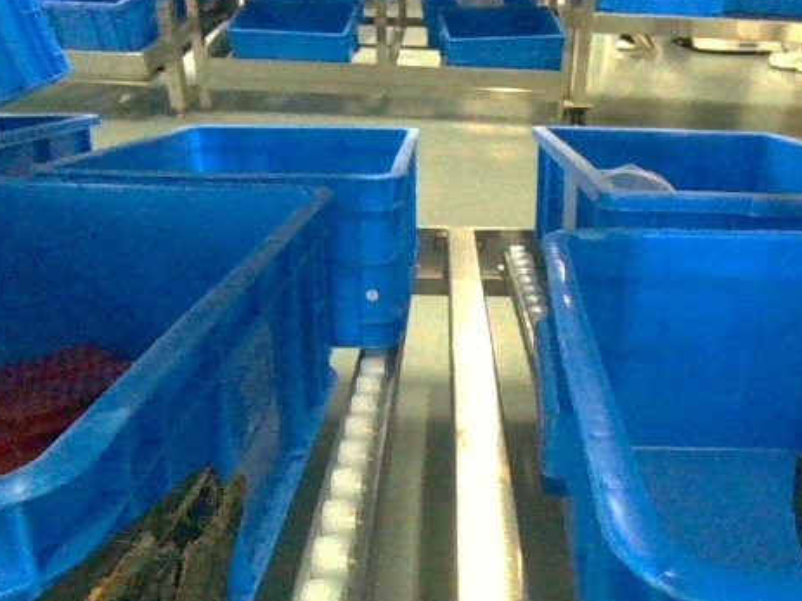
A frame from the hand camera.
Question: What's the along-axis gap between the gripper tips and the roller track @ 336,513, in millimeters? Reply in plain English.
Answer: The approach-axis offset between the TCP and the roller track @ 336,513 is 248 mm.

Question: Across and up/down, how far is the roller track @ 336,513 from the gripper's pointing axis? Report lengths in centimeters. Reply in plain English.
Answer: To line the gripper up with the roller track @ 336,513 in its own frame, it should move 8.8 cm to the left and 24.9 cm down.

